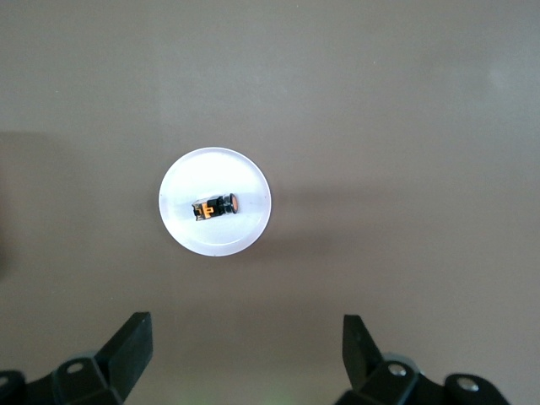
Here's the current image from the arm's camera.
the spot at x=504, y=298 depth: 62.2 centimetres
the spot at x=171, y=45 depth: 50.5 centimetres
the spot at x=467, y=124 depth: 55.1 centimetres
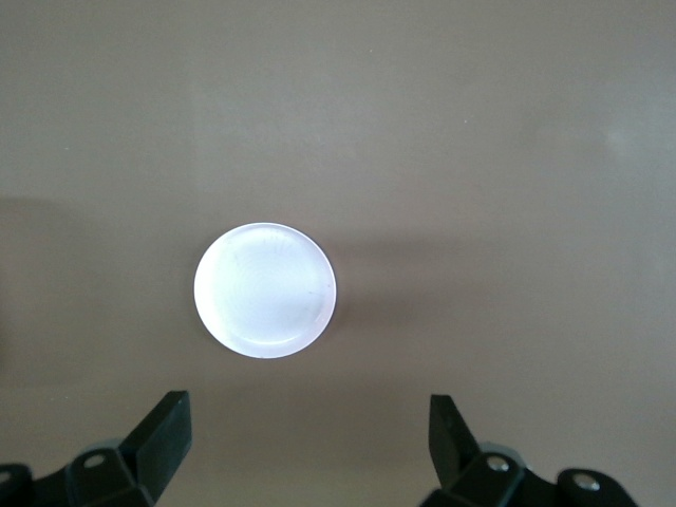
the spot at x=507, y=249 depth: 56.1 centimetres
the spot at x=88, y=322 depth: 55.1 centimetres
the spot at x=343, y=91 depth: 51.3 centimetres
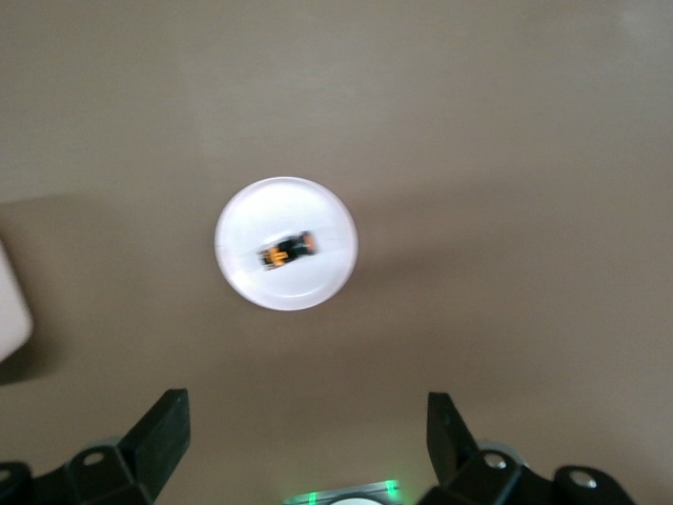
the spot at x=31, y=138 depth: 52.3 centimetres
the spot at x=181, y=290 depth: 57.9 centimetres
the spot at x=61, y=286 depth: 57.6 centimetres
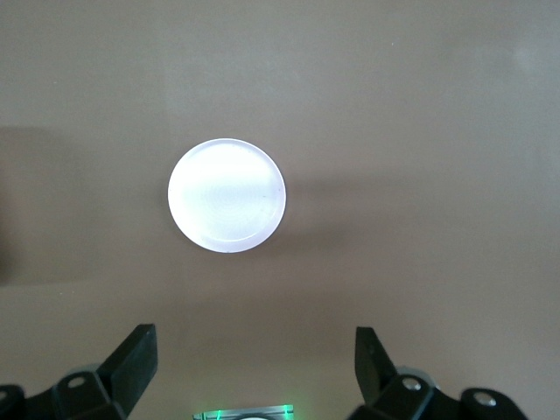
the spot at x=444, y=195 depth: 57.2 centimetres
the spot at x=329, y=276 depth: 59.7 centimetres
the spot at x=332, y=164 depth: 54.9 centimetres
